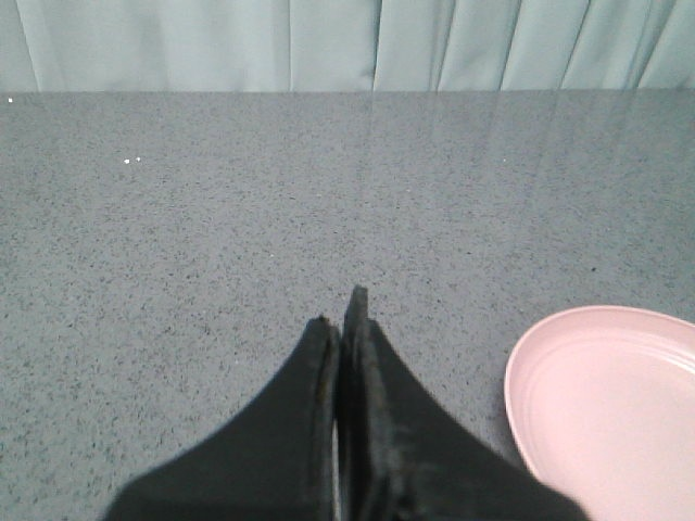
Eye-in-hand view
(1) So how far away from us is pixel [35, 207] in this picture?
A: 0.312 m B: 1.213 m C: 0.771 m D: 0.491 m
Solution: D
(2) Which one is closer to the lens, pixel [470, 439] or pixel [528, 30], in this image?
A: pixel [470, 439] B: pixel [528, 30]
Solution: A
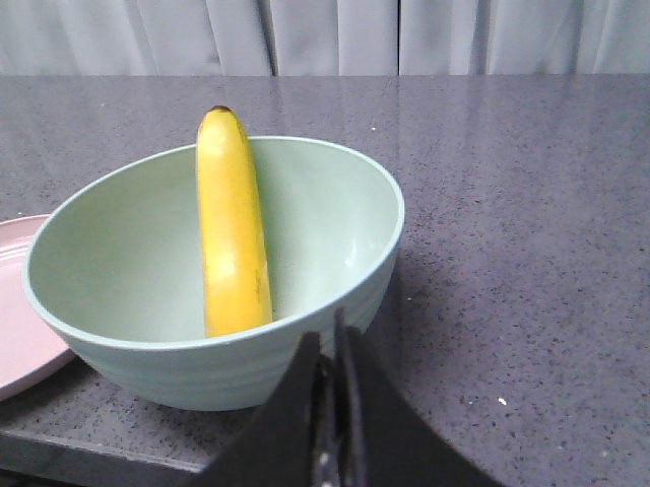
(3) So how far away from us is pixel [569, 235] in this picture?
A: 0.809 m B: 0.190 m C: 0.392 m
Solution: C
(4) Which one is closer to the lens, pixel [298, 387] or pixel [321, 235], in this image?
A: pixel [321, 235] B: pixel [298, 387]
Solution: B
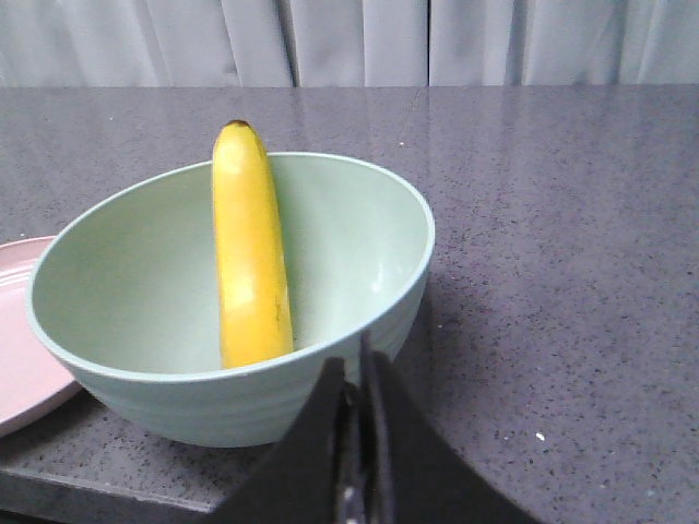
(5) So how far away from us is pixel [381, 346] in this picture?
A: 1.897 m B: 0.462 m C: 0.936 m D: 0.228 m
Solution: D
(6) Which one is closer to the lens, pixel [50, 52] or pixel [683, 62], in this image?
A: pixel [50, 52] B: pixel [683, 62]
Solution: B
